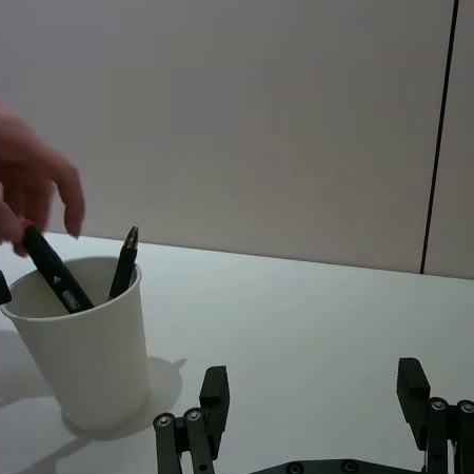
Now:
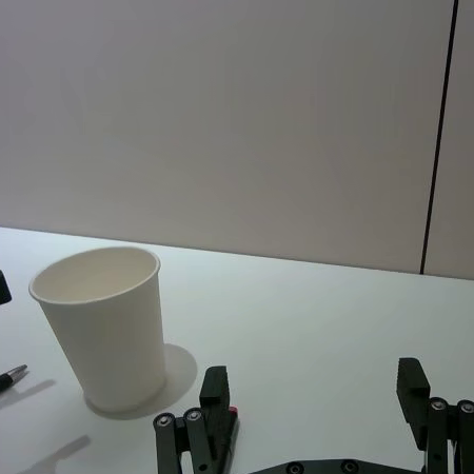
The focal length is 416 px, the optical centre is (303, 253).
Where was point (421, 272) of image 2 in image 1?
[422, 271]
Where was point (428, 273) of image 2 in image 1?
[428, 272]
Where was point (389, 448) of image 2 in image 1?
[389, 447]
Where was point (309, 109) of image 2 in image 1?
[309, 109]
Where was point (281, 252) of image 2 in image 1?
[281, 252]
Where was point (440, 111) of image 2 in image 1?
[440, 111]
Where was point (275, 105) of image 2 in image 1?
[275, 106]
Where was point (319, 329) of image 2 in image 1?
[319, 329]
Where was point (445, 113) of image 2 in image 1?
[444, 113]
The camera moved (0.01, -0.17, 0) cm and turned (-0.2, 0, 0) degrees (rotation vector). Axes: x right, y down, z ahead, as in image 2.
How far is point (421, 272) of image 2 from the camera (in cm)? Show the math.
Same point in image 1: (422, 271)
Lens distortion: small
With the camera's turn undone = (422, 271) rotated by (0.2, 0, 0) degrees = (422, 270)
Disparity in y = 270 - 272 = -2 px, too small to triangulate
Estimated depth: about 52.6 cm
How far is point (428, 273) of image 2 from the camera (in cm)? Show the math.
Same point in image 1: (428, 272)
Lens distortion: small
With the camera's turn undone = (428, 272) rotated by (0.2, 0, 0) degrees = (428, 271)
Disparity in y = 271 - 273 = -2 px, too small to triangulate
Estimated depth: about 52.2 cm
